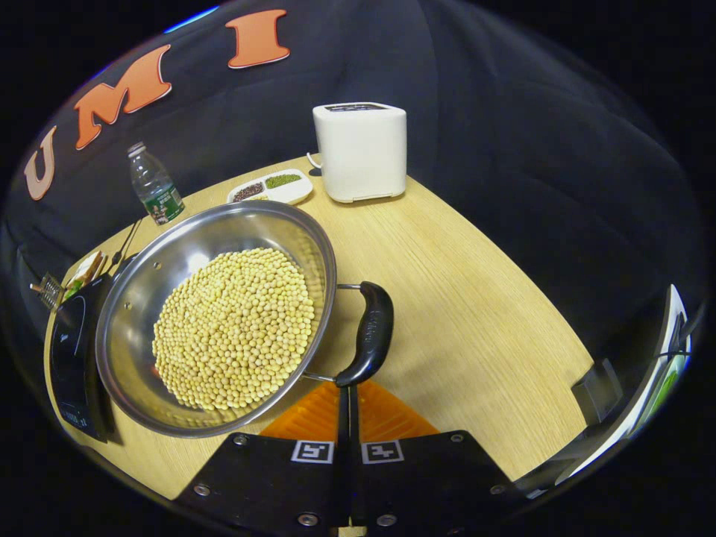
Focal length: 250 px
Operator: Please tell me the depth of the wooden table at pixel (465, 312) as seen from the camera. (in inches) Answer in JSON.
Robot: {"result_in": 7.6}
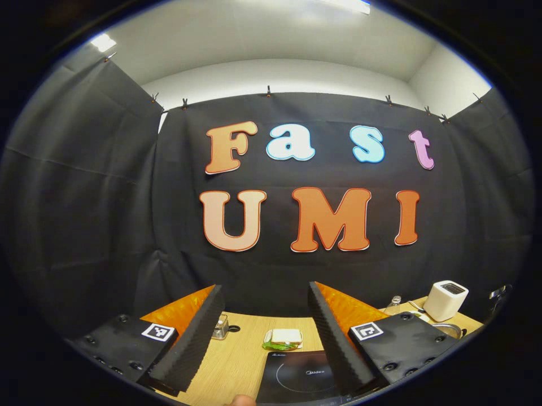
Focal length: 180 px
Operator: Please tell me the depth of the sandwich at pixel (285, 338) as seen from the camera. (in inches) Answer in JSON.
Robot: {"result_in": 18.4}
